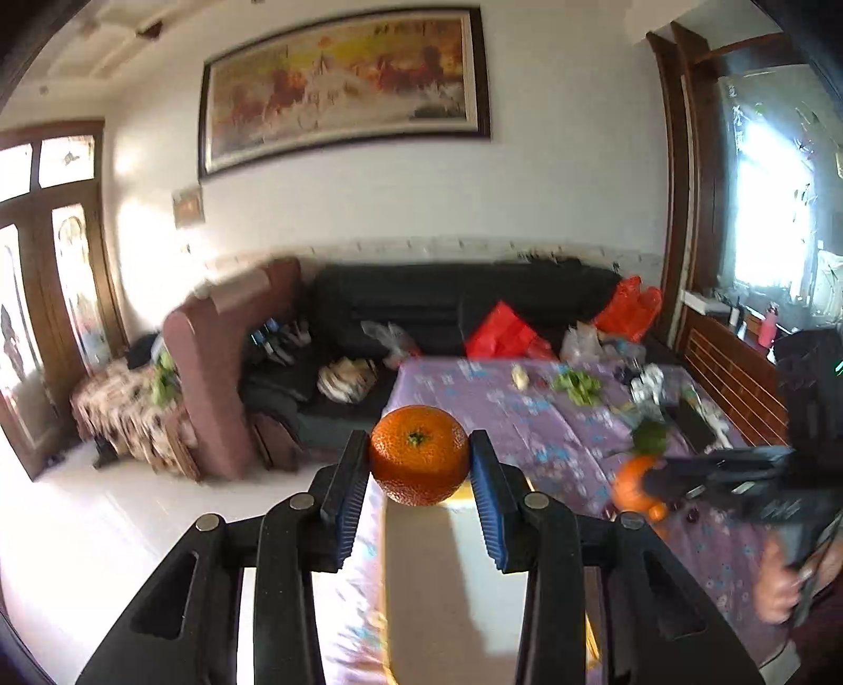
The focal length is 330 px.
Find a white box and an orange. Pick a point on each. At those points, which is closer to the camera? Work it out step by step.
White box: at (448, 568), depth ≈ 36.3 cm
Orange: at (418, 461), depth ≈ 11.3 cm
Depths: 11.3 < 36.3
Closer: orange
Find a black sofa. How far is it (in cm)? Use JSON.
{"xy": [448, 311], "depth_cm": 167.0}
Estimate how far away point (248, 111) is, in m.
1.429
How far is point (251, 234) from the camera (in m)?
1.817
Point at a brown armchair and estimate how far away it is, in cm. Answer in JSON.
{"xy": [221, 369], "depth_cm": 116.8}
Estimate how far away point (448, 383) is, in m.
0.798
